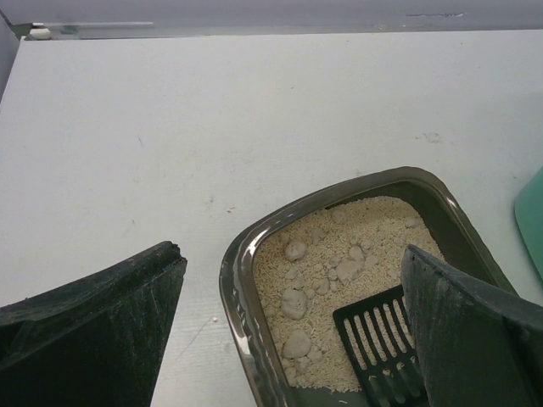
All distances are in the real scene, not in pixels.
Pixel (66,235) and pixel (249,105) sit about 0.285 meters from each other.
Pixel (168,370) is at a depth of 0.386 meters.
The range from the camera to pixel (506,368) is 0.066 meters.
Along the camera's viewing axis, pixel (249,105) is 0.526 meters out.
In this image, the depth of pixel (431,207) is roughly 0.375 meters.
Looking through the camera, pixel (265,19) is about 0.596 meters away.
The distance from the camera to pixel (66,235) is 0.451 meters.
From the lens, pixel (474,199) is about 0.454 meters away.
